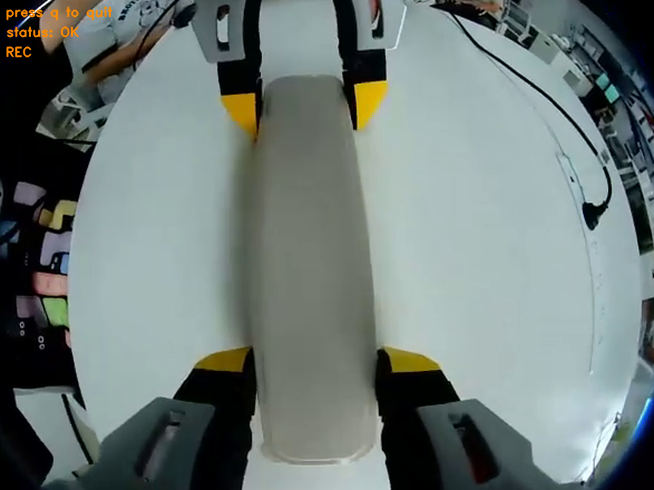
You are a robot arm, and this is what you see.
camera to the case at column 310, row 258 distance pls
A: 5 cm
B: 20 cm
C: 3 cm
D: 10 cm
D
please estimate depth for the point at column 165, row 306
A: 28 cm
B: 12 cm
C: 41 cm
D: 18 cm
B
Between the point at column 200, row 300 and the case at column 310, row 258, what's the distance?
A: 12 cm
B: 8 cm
B
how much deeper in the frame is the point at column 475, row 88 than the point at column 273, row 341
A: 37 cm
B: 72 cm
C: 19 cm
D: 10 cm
D
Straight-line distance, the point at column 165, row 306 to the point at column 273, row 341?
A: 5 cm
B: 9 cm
B
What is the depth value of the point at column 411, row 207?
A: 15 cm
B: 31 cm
A
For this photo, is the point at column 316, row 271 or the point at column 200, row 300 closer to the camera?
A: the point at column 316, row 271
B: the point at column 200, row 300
A
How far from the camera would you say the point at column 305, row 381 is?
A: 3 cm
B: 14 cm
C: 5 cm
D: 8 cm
D
